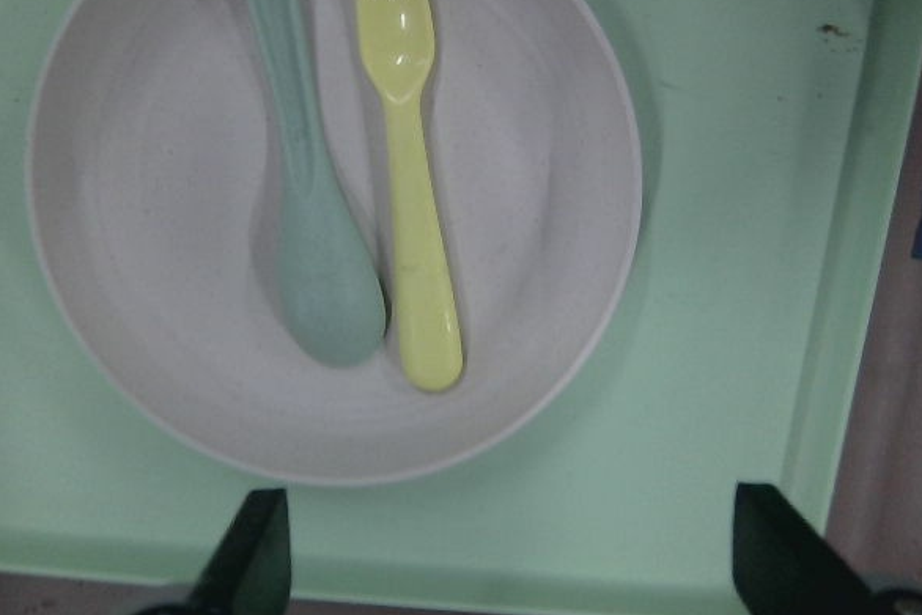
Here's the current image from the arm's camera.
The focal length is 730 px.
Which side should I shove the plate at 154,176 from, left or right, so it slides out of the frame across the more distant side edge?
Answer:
Left
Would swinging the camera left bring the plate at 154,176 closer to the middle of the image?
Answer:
Yes
